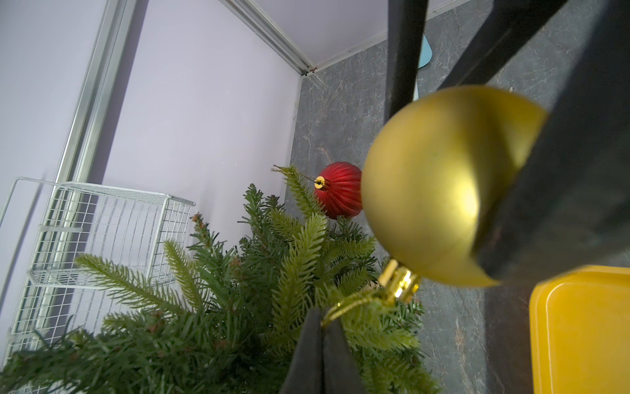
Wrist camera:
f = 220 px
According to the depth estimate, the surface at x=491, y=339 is 28.9 cm from the camera.
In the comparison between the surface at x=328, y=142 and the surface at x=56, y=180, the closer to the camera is the surface at x=56, y=180.
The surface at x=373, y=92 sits 48.7 cm from the camera.
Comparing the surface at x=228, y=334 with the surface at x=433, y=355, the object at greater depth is the surface at x=433, y=355.
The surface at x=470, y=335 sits 30.3 cm from the camera.
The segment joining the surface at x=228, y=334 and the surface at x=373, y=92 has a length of 48.5 cm.
